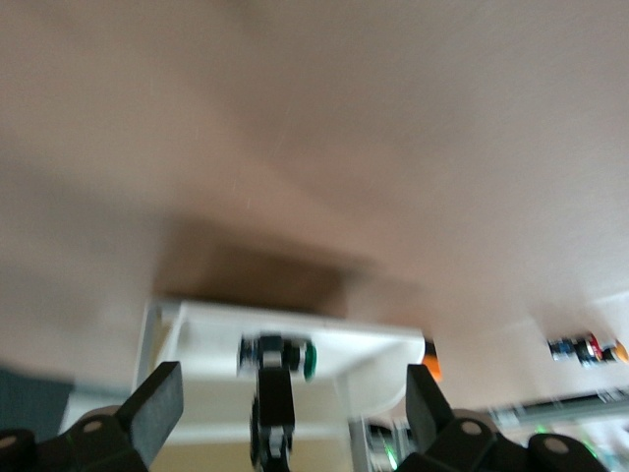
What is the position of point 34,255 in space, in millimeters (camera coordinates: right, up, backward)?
(-295, -16, -393)

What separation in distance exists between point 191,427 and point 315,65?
42.1 cm

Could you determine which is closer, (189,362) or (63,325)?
(189,362)

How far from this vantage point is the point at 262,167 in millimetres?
304

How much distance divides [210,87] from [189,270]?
0.807 ft

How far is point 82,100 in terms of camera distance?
0.25 m

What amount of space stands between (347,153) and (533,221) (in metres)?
0.22

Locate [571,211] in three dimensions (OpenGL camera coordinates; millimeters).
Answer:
(253, 28, -376)

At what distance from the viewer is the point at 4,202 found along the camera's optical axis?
32.3 cm

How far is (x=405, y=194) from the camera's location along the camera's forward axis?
340 millimetres

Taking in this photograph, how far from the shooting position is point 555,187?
0.34m

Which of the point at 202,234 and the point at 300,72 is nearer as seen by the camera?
the point at 300,72

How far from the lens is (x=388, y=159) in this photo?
0.30 m

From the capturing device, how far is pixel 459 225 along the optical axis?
0.39m

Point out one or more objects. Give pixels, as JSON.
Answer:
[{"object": "held button", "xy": [284, 357]}, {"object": "drawer", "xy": [368, 346]}]

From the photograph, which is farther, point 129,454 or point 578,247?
point 578,247

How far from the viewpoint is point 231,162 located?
298 mm

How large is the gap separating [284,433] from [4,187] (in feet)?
1.06
